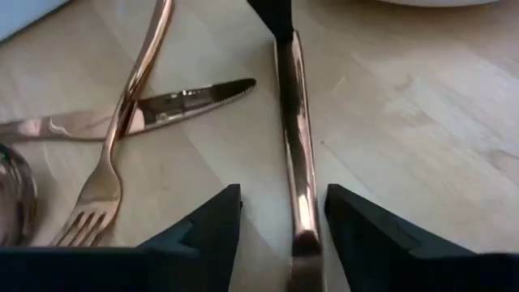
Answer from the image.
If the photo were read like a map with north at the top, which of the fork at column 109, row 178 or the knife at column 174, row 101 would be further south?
The fork
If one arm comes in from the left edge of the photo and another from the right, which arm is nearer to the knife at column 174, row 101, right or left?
Left
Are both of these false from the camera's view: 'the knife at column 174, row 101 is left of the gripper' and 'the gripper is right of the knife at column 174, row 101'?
No
